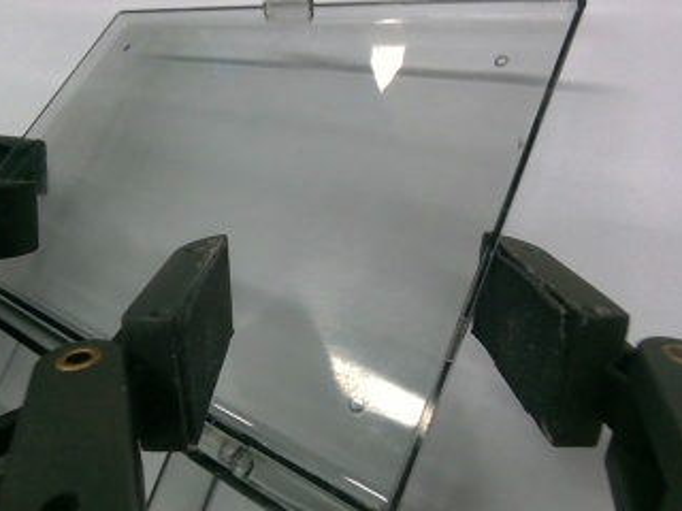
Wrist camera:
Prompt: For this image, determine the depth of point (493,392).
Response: 11.7 centimetres

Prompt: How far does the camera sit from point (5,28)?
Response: 31.7 centimetres

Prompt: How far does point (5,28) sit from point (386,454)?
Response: 38.1 centimetres

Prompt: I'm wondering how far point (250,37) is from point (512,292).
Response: 16.9 centimetres

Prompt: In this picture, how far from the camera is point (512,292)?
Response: 8.6 centimetres

